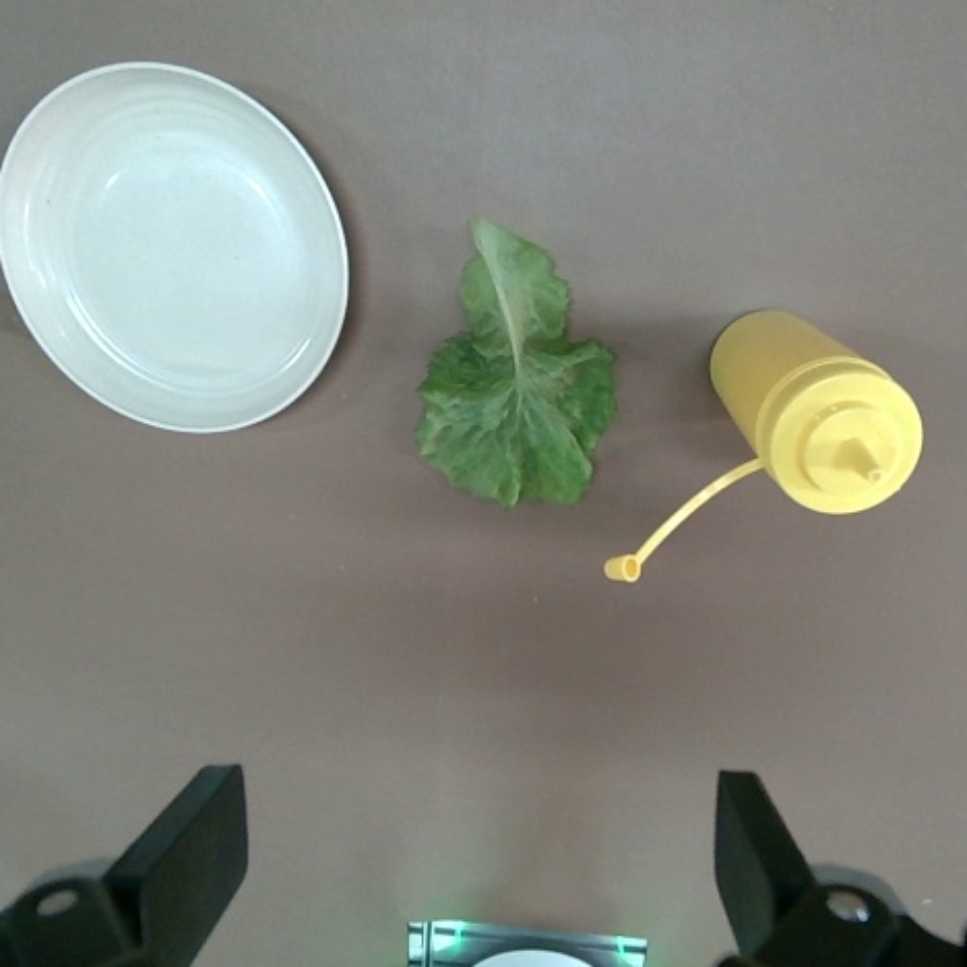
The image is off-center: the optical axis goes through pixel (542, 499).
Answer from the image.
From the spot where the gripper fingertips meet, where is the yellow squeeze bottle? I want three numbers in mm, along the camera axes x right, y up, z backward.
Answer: (121, 95, -155)
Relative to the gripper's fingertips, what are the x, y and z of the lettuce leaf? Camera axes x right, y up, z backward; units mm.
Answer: (-5, 123, -307)
